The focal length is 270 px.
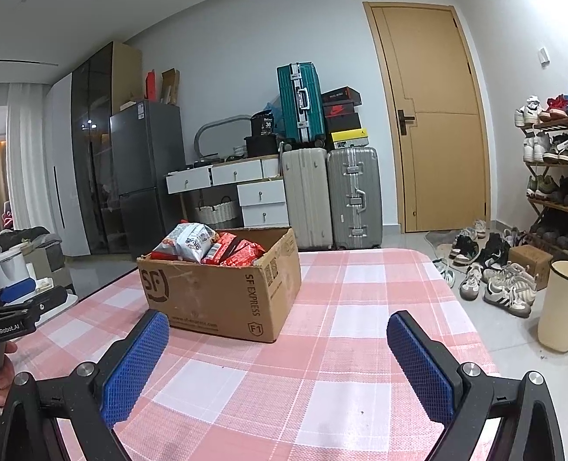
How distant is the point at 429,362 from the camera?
0.070 metres

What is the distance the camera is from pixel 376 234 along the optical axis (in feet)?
6.242

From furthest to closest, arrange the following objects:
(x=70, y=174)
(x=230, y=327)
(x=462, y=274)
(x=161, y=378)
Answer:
(x=70, y=174) → (x=462, y=274) → (x=230, y=327) → (x=161, y=378)

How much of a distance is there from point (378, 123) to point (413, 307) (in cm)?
222.8

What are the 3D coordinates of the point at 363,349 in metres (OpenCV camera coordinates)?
(0.092, 0.136, 0.277)

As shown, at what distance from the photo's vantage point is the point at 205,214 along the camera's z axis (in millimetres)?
2176

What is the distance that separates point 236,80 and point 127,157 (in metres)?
1.303

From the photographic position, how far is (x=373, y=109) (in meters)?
2.152

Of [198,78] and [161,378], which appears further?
[198,78]

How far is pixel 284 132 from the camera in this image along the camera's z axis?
2027 mm

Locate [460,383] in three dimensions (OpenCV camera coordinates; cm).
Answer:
(5.3, 4.5, 5.7)

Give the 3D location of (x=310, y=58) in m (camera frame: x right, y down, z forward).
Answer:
(0.259, -1.634, 2.143)

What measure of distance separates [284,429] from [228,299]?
0.170 m

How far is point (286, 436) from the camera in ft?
0.570

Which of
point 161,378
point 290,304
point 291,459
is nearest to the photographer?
point 291,459

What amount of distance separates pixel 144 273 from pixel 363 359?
0.321 metres

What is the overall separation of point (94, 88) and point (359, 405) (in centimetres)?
362.3

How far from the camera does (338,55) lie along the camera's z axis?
2.081 metres

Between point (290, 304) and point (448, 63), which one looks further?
point (448, 63)

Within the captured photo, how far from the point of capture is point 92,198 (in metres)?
2.527

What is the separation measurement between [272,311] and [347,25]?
2.732 m

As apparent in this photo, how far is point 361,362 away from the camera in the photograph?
25.5 cm
